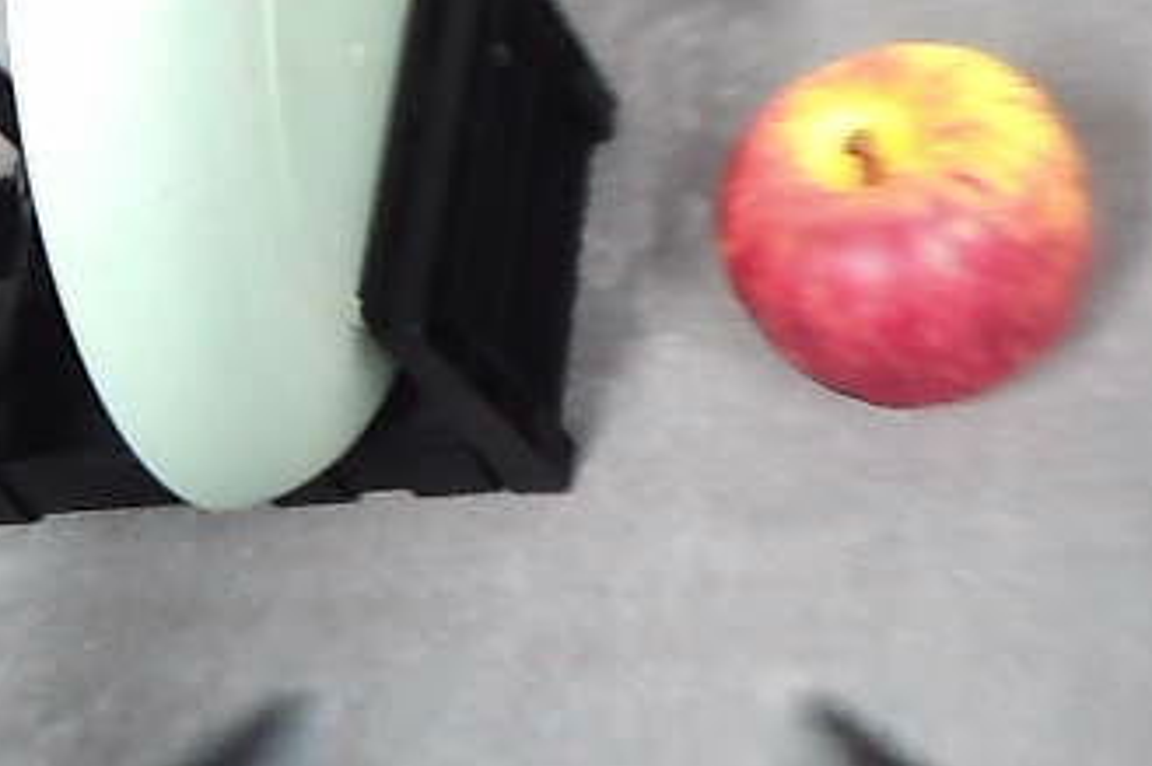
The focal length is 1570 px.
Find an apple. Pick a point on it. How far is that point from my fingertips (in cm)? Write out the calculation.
Where the fingertips would meet: at (558, 729), depth: about 13.4 cm
Apple: at (901, 201), depth: about 30.5 cm
Ahead = object depth - fingertip depth = 30.5 - 13.4 = 17.1 cm
Right of the fingertips: about 6.6 cm
Down from the fingertips: about -6.9 cm
Straight-line distance = sqrt(ahead^2 + right^2 + down^2) = sqrt(17.1^2 + 6.6^2 + (-6.9)^2) = 19.6 cm
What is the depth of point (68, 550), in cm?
44.1
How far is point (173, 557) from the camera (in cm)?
42.5
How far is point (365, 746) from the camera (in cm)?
37.4
